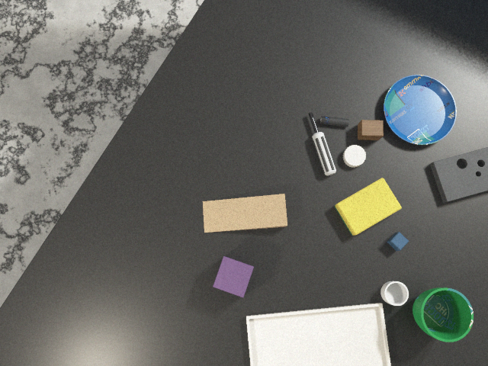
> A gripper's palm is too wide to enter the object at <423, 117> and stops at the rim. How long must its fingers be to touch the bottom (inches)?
approx. 0.5 inches
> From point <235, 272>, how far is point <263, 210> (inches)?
approx. 4.7 inches
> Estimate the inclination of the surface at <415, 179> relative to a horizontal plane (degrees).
approx. 0°
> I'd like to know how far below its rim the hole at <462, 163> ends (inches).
approx. 0.5 inches
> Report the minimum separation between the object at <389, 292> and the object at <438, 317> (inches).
approx. 0.5 inches
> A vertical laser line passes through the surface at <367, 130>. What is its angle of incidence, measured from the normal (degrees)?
approx. 0°
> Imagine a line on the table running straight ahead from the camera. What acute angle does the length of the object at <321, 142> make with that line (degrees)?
approx. 20°
